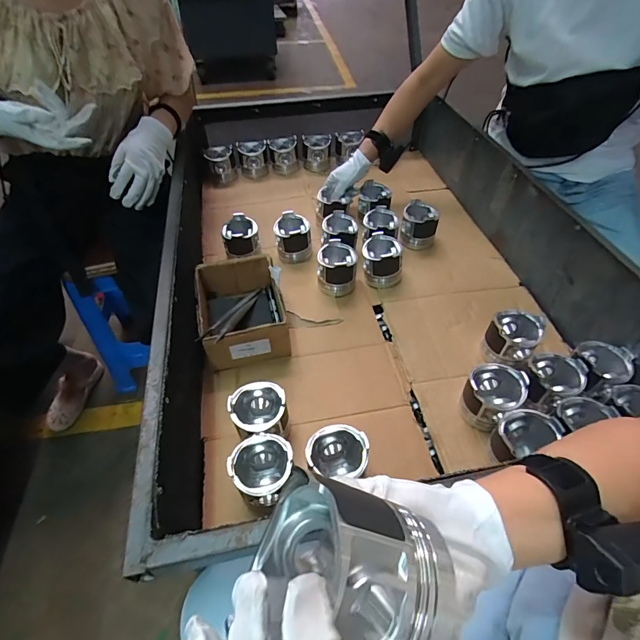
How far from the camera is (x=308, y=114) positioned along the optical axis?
119.8 cm

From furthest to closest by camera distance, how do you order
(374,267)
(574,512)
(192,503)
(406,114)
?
(406,114)
(374,267)
(192,503)
(574,512)

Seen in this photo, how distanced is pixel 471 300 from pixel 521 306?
0.345 ft

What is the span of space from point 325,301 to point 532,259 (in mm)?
460

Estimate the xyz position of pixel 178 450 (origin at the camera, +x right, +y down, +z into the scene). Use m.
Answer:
(-0.217, 0.200, 0.591)

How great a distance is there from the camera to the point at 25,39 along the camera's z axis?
63.6cm

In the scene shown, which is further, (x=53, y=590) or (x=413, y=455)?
(x=53, y=590)

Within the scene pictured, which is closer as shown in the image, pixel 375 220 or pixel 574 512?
pixel 574 512

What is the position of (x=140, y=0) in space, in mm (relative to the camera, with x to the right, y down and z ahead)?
(-317, -564, 680)

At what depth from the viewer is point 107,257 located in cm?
96.2

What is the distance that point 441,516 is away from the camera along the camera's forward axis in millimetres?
250

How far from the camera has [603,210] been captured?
0.978 metres

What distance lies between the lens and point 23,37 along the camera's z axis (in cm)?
63.4

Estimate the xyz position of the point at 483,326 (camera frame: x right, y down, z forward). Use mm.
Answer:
(339, 12, 797)

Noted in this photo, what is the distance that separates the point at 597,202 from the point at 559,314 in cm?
40.6

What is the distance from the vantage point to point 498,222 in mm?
950

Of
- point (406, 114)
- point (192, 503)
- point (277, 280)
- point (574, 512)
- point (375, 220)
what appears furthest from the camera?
point (406, 114)

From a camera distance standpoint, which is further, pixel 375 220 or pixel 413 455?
pixel 375 220

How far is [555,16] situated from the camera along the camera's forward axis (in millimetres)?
812

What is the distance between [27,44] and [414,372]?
2.828ft

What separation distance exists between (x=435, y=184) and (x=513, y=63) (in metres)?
0.380

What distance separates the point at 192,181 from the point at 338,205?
448 mm

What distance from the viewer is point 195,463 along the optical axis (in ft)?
1.938
